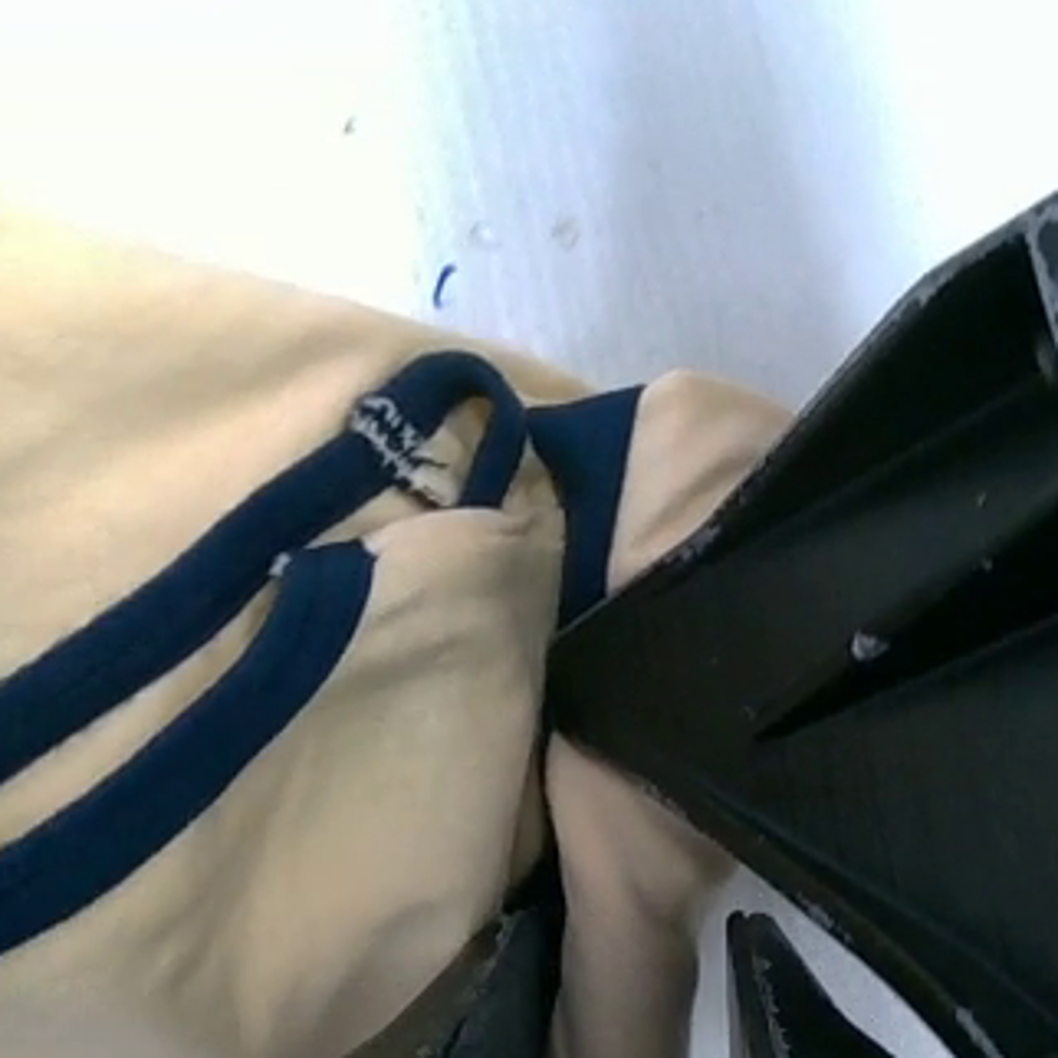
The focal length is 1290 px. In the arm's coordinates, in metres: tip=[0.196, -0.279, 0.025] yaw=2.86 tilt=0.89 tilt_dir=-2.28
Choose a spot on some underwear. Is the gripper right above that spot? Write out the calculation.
Underwear: at (31, 773)
Spot straight below the gripper: (637, 928)
Error right in the image ≈ -0.063 m
Error up in the image ≈ 0.019 m
Image right, in the arm's axes = (cos(yaw), sin(yaw)) = (cos(2.86), sin(2.86)) = (-0.961, 0.278)
Image up, in the arm's axes = (-sin(yaw), cos(yaw)) = (-0.278, -0.961)
Move = error right × image right + error up × image up = -0.063 × (-0.961, 0.278) + 0.019 × (-0.278, -0.961) = (0.055, -0.036) m
New position = tip + move = (0.196, -0.279) + (0.055, -0.036) = (0.251, -0.315) m
Length of the move = √(0.055² + (-0.036)²) = 0.066 m
Lined up (within 0.02 m)? 0.066 ≥ 0.02, so no
